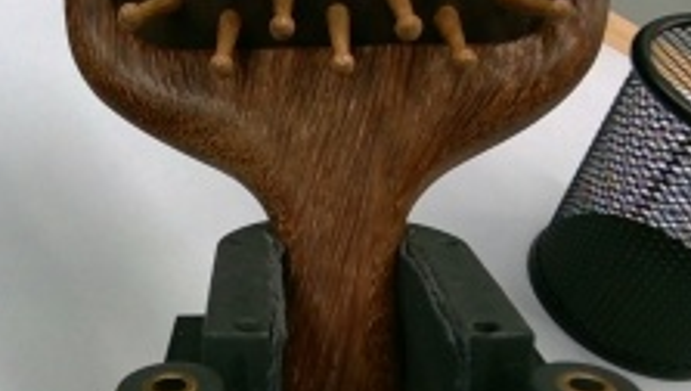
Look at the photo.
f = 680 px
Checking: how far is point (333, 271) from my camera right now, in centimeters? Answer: roughly 8.8 cm
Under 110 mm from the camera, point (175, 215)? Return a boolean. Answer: false
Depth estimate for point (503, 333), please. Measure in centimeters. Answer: roughly 7.2 cm
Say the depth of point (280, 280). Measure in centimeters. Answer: roughly 8.3 cm
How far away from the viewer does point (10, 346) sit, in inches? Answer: roughly 8.1 in
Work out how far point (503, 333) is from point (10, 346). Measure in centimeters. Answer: roughly 18.6 cm
